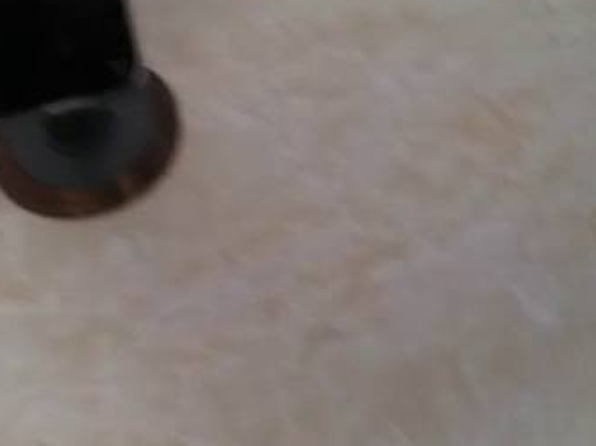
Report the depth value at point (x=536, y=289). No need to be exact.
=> Close to 393 mm.
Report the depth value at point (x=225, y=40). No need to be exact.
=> Close to 460 mm.
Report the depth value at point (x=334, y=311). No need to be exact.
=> Close to 386 mm.
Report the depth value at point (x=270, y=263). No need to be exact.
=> Close to 396 mm.
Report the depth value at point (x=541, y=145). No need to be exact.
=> Close to 432 mm.
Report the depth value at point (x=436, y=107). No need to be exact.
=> Close to 442 mm.
